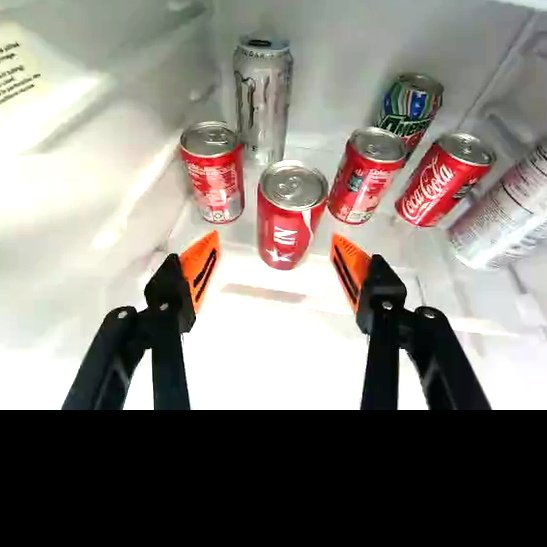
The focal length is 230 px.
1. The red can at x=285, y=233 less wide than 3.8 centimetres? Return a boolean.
False
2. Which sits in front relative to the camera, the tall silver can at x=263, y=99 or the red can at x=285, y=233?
red can
